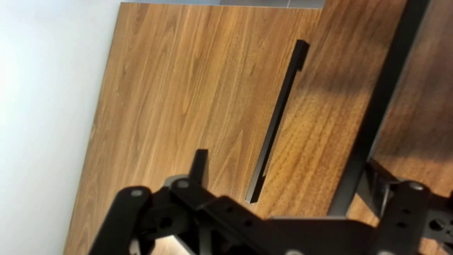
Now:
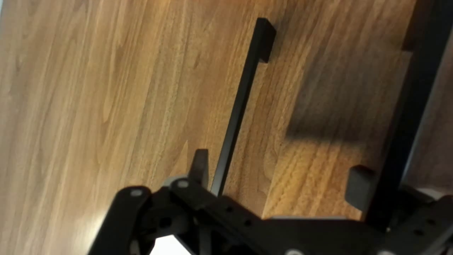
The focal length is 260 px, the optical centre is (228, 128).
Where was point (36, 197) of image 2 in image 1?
[133, 167]
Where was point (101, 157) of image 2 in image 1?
[180, 139]
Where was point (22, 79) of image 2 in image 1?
[126, 80]
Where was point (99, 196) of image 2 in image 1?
[177, 168]
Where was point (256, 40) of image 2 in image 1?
[295, 57]
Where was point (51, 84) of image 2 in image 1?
[146, 85]
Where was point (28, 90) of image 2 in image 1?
[130, 89]
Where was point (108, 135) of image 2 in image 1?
[185, 123]
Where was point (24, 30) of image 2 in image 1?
[130, 45]
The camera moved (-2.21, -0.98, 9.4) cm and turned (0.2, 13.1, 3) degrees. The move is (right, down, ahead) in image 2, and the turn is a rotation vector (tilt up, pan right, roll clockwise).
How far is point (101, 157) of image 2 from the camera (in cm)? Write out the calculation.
In image 1: (180, 139)
Lens distortion: small
Corrected for the turn = (180, 139) rotated by (-0.2, -13.1, -3) degrees = (115, 145)
Disparity in x = 115 - 101 = 14 px
Pixels from centre = 115 - 228 = -113 px
Depth = (focal length × move right - pixels from centre × move ahead) / disparity = (260 × (-2.21) - (-113) × 9.4) / 14 = (-574.6 - (-1062.2)) / 14 = 487.6 / 14 = 34.8 cm
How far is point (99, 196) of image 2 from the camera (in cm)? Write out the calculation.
In image 1: (177, 168)
Lens distortion: small
Corrected for the turn = (177, 168) rotated by (-0.2, -13.1, -3) degrees = (114, 176)
Disparity in y = 176 - 196 = -20 px
Pixels from centre = 176 - 128 = 48 px
Depth = (focal length × move down - pixels from centre × move ahead) / disparity = (260 × (-0.98) - 48 × 9.4) / (-20) = (-254.8 - 451.2) / (-20) = -706 / (-20) = 35.3 cm
